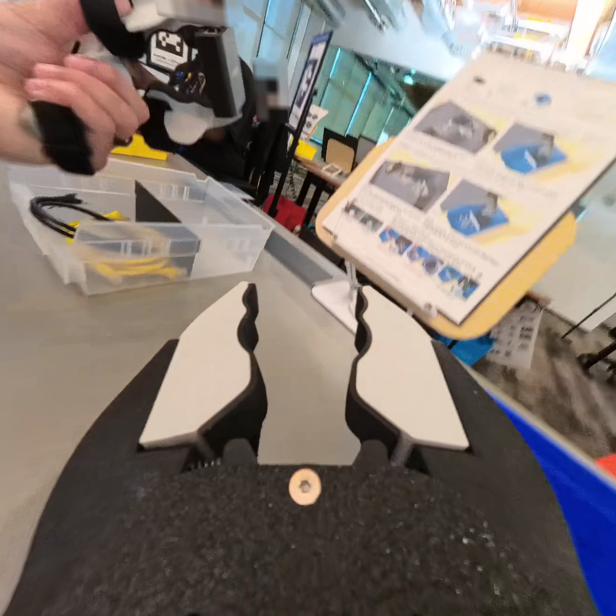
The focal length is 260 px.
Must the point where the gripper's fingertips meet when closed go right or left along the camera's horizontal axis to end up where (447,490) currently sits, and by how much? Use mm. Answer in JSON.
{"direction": "right", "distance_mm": 27}

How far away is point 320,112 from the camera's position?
3.188m

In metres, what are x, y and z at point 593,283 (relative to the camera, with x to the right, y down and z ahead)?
(4.680, -0.407, 4.233)

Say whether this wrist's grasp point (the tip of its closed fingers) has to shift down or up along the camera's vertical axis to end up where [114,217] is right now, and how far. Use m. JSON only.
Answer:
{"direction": "up", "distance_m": 0.135}

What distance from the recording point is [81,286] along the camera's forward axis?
31.6 cm

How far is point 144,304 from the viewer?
0.339 metres

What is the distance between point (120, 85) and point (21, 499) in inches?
11.54

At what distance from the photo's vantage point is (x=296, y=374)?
350 millimetres

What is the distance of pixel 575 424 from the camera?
2009mm

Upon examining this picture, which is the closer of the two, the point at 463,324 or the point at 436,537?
the point at 436,537

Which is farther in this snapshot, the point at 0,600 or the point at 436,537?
the point at 0,600

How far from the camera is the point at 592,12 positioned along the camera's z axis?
2551 millimetres

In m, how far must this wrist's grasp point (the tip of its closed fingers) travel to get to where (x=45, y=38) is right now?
0.244

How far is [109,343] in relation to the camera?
10.90 inches

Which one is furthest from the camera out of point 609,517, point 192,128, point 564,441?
point 564,441

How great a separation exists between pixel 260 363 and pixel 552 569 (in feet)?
1.036

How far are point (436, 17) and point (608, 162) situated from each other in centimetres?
524.4

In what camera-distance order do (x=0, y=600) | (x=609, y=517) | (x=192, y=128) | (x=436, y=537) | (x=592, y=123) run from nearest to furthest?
(x=436, y=537) < (x=0, y=600) < (x=192, y=128) < (x=609, y=517) < (x=592, y=123)

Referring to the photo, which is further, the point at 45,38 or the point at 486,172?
the point at 486,172

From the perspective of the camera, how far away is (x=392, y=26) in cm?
423.4

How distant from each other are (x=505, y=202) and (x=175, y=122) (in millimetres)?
439

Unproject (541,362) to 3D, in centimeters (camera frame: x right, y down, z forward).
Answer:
(255.2, 59.0, 282.2)

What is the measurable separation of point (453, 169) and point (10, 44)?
0.499 metres

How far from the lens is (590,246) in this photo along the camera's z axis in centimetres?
418.1

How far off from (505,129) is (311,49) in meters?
0.946

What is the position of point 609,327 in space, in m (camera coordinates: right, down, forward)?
(5.765, 0.371, 4.938)

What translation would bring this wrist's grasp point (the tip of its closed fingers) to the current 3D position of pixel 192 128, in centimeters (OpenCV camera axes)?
(-10.7, -15.6, 9.8)
